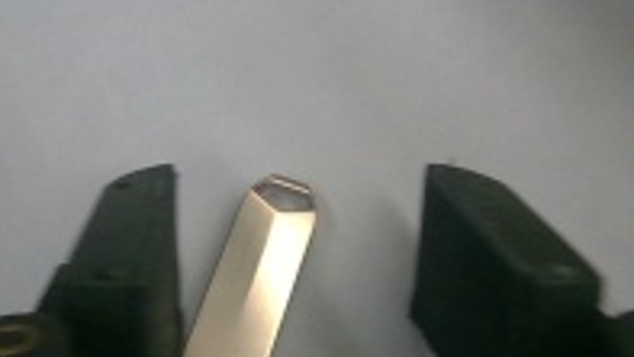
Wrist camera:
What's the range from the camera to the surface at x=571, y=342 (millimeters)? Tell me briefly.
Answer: Measured from the camera, the surface at x=571, y=342 is 73 millimeters away.
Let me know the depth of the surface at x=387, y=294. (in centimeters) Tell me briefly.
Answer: The camera sees the surface at x=387, y=294 at a depth of 10.8 centimeters.
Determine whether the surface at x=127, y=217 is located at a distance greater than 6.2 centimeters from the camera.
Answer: yes
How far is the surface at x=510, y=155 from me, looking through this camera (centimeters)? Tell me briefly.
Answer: The camera sees the surface at x=510, y=155 at a depth of 12.0 centimeters.
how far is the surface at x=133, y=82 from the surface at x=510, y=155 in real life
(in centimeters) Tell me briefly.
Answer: As the crow flies, the surface at x=510, y=155 to the surface at x=133, y=82 is 6.5 centimeters.
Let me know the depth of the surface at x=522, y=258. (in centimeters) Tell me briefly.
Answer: The camera is separated from the surface at x=522, y=258 by 7.4 centimeters.
